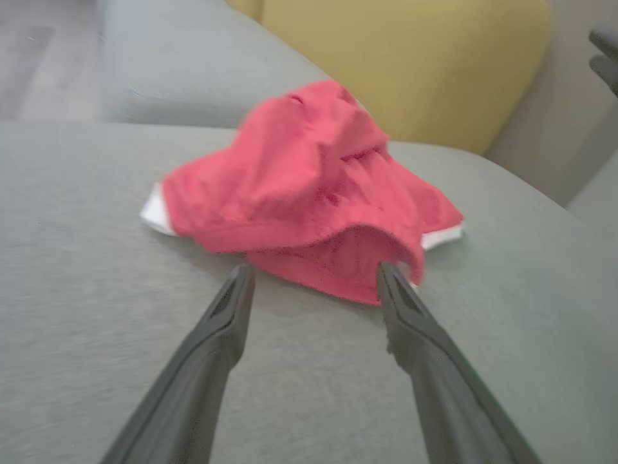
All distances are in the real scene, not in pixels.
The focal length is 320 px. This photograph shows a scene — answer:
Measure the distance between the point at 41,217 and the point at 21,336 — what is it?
3.56 inches

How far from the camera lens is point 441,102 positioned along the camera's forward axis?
2.284ft

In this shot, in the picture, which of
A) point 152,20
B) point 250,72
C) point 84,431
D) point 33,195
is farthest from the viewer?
point 152,20

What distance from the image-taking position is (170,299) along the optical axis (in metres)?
0.182

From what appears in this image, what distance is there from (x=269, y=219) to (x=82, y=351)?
4.52 inches

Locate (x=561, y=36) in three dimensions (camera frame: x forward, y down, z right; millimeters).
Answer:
(717, -461, 591)

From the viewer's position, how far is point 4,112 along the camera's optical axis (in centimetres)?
96.4

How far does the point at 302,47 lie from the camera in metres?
1.109

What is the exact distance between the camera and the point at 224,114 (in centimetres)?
56.7

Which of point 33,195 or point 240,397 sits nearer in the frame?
point 240,397

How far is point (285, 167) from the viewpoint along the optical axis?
0.623 feet

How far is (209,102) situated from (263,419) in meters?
0.535

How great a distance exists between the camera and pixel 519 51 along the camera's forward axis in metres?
0.678

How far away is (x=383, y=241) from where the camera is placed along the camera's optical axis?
0.201 m

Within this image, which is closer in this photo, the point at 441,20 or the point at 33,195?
the point at 33,195

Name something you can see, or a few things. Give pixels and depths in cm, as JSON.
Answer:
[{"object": "yellow backrest", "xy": [404, 57], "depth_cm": 72.5}]

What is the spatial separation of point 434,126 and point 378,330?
65.5 cm

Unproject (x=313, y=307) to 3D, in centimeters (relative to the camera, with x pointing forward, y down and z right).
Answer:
(20.2, 4.9, 0.3)
